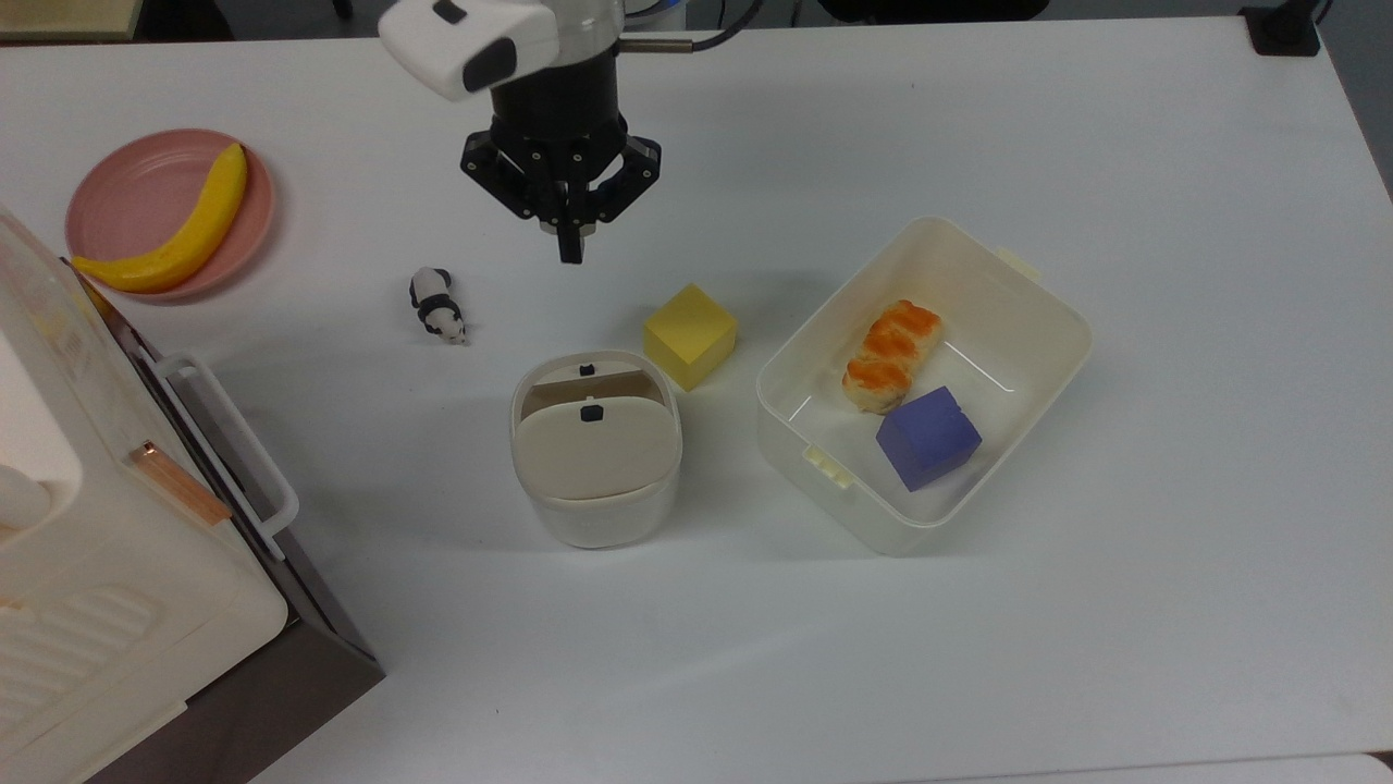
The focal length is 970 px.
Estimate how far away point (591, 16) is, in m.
0.502
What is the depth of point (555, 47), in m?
0.503
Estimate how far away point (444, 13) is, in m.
0.489
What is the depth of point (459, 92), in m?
0.488
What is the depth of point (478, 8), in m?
0.484
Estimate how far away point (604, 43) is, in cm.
52.1
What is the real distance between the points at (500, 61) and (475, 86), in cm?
1.8
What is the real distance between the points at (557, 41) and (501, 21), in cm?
3.4
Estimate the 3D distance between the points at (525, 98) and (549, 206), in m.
0.105
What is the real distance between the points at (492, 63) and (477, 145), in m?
0.123
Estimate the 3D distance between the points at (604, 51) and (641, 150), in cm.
7.8
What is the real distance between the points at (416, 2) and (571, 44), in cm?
8.1
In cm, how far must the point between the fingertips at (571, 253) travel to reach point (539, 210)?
4.9
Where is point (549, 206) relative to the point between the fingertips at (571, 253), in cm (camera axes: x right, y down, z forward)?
-0.8, -2.3, -5.1
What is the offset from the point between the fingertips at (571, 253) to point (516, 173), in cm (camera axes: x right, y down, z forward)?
-3.1, -4.6, -4.7
